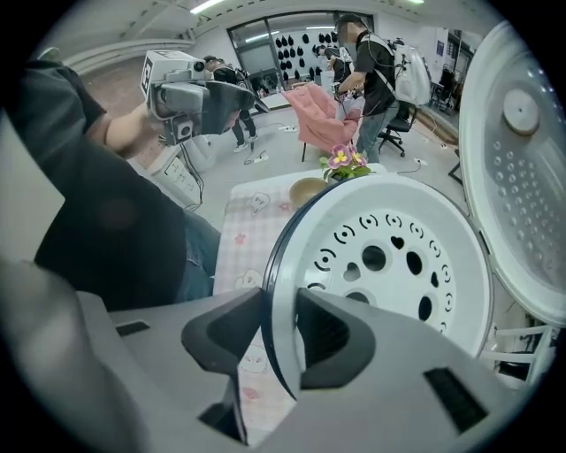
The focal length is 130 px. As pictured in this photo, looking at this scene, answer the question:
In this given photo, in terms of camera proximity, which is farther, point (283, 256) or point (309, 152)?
point (309, 152)

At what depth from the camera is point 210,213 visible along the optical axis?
166.5 cm

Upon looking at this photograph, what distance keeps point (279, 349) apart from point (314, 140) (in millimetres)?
1682

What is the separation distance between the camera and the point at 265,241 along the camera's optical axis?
38.1 centimetres

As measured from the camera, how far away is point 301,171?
1643 millimetres

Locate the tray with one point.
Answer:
(389, 265)

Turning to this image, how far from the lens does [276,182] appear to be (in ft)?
1.60

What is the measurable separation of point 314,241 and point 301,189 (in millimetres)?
311

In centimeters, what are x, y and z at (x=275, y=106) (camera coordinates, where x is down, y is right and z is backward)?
(-335.2, -21.3, -306.7)

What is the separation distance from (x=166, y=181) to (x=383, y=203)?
207.5 cm

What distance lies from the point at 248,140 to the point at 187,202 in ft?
5.22

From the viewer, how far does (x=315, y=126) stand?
118.7 centimetres

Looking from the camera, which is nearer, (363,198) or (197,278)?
(363,198)

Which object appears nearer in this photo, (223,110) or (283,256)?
(283,256)

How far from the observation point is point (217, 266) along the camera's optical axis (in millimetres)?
373

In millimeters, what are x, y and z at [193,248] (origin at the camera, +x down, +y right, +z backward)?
(68, -259, -341)

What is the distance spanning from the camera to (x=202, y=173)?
220.1 centimetres

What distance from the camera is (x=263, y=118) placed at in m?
2.87
